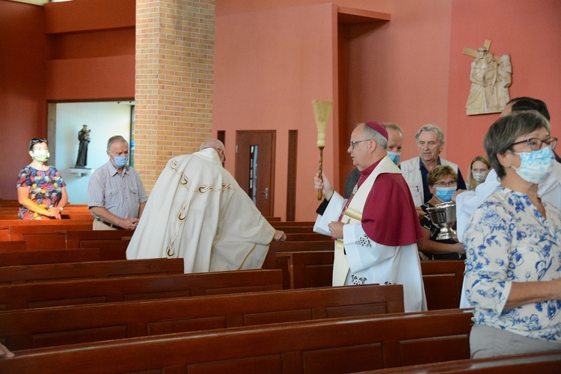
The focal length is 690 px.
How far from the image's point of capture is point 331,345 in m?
2.48

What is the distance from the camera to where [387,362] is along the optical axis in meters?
2.58

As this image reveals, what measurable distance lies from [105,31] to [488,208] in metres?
14.1

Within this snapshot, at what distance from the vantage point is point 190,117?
1022 cm

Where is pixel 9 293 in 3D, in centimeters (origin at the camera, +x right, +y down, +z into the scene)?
(-127, 50, 324)

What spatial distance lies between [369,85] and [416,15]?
1.37 m

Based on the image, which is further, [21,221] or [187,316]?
[21,221]

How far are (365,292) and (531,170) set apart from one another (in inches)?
47.5

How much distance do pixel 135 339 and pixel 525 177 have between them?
4.38 ft

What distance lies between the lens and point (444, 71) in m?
10.4

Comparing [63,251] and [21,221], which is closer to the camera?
[63,251]

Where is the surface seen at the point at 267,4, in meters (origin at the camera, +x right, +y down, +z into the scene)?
(-0.23, -3.18, 12.05)

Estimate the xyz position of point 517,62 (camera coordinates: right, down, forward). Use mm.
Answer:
(3186, -1671, 9258)

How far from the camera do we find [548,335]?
2105 mm

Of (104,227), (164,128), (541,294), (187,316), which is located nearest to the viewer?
(541,294)

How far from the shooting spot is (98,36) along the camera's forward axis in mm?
15180

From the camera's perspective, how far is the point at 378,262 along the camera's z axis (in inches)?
144

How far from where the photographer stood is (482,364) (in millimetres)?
1939

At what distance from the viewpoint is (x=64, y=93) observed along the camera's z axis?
15.3 meters

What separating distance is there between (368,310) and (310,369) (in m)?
0.79

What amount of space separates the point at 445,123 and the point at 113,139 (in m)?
5.82

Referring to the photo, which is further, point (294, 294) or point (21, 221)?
point (21, 221)

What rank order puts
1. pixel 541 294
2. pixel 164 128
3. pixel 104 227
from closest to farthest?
pixel 541 294 → pixel 104 227 → pixel 164 128
